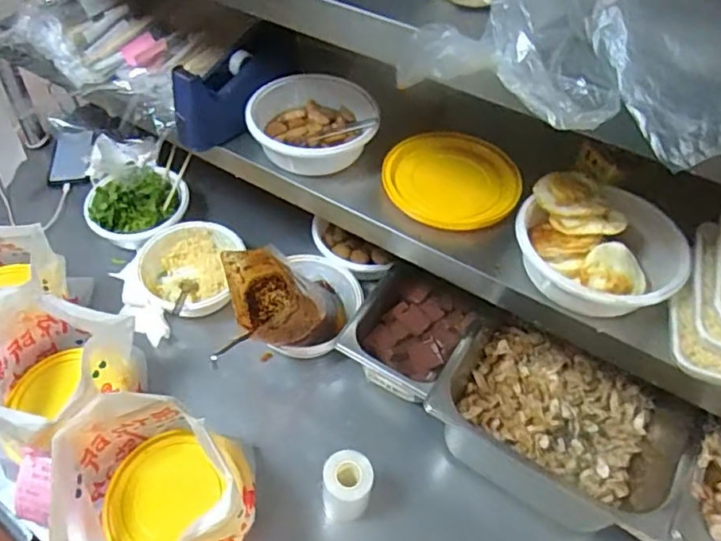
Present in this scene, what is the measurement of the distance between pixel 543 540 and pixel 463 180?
46.7cm

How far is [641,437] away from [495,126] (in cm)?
55.7

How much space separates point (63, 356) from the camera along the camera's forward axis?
2.547 feet

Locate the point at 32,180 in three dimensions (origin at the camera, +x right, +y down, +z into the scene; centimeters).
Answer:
(-63.0, -17.4, 107.7)

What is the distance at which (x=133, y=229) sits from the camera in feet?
3.149

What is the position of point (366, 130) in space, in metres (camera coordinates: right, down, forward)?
(0.007, -0.175, 0.733)

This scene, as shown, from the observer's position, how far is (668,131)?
450 millimetres

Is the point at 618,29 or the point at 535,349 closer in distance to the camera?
the point at 618,29

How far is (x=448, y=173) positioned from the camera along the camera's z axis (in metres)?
0.759

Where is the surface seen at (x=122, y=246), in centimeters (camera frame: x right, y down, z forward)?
(-40.7, -4.1, 97.0)

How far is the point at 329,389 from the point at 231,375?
144 millimetres

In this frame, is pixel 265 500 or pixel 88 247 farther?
pixel 88 247

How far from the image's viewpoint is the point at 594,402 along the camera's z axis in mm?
826

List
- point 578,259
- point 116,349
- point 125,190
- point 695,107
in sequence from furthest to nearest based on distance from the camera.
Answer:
1. point 125,190
2. point 116,349
3. point 578,259
4. point 695,107

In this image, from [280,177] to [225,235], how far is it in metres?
0.237

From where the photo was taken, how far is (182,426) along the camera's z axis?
2.309ft

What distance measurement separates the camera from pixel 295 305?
72.5cm

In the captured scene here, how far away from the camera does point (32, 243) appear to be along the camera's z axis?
78.9 cm

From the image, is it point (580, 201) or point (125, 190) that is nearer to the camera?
point (580, 201)

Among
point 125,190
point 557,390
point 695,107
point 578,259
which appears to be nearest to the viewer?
point 695,107

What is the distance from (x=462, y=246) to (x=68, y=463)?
0.504m

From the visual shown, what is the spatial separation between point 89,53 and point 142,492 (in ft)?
2.080

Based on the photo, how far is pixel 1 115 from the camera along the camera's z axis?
3.219 ft
